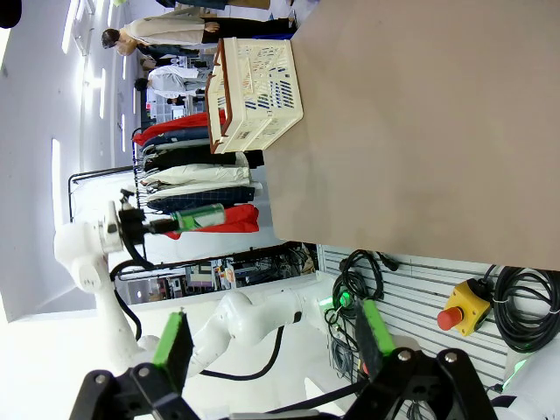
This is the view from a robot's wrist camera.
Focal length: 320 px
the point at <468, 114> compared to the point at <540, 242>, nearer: The point at <540, 242>
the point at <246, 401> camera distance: 200.4 cm
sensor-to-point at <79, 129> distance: 364.3 cm
